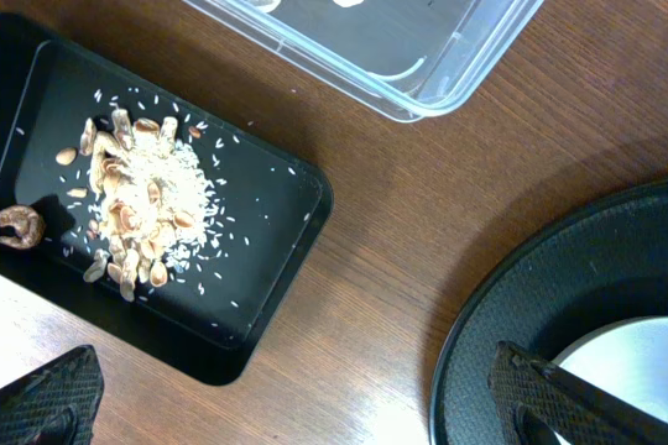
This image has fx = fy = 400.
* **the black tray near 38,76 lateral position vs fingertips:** 20 cm left
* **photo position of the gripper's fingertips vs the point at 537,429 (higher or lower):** higher
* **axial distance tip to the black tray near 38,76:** 26 cm
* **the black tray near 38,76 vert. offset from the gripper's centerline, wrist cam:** 4 cm up
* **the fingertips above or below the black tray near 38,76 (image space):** below
